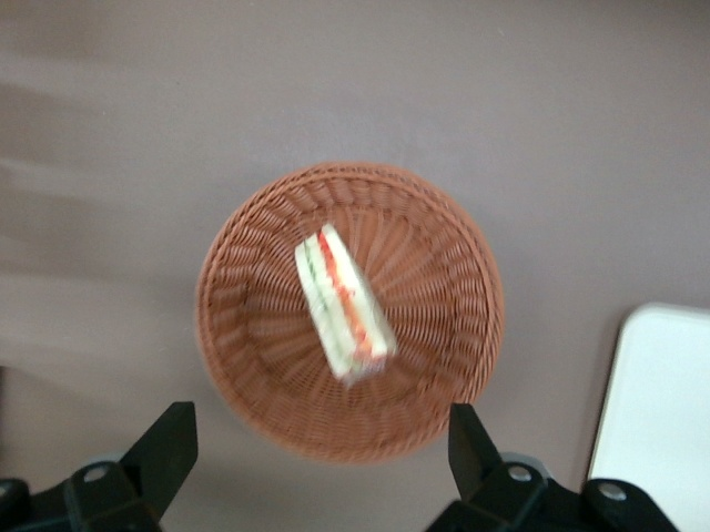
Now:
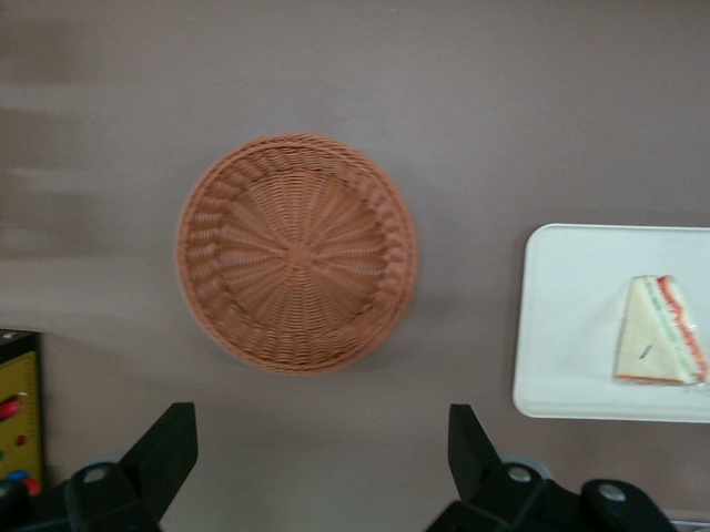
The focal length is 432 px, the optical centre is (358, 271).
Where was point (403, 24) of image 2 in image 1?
[510, 50]
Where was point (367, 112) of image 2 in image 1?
[454, 148]
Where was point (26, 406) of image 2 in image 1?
out of view
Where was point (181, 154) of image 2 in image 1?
[217, 168]
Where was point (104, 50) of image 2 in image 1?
[139, 28]
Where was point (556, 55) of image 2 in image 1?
[684, 111]
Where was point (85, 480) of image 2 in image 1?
on the gripper
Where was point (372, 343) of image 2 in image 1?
[431, 433]
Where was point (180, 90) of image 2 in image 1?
[227, 90]
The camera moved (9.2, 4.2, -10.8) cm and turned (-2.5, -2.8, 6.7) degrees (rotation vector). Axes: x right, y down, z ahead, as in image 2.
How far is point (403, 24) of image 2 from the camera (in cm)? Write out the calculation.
Same point in image 1: (510, 50)
Lens distortion: small
Corrected for the turn = (510, 50) rotated by (2.5, 2.8, -6.7) degrees = (509, 3)
Parallax in x = 509 - 403 = 106 px
Pixels from centre = 509 - 358 = 151 px
Depth = (focal length · move right - pixels from centre · move ahead) / parallax = (432 · 9.2 - 151 · (-10.8)) / 106 = (3974.4 - (-1630.8)) / 106 = 5605.2 / 106 = 52.9 cm
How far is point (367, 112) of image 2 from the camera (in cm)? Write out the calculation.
Same point in image 1: (454, 148)
Lens distortion: small
Corrected for the turn = (454, 148) rotated by (2.5, 2.8, -6.7) degrees = (461, 114)
Parallax in x = 461 - 367 = 94 px
Pixels from centre = 461 - 358 = 103 px
Depth = (focal length · move right - pixels from centre · move ahead) / parallax = (432 · 9.2 - 103 · (-10.8)) / 94 = (3974.4 - (-1112.4)) / 94 = 5086.8 / 94 = 54.1 cm
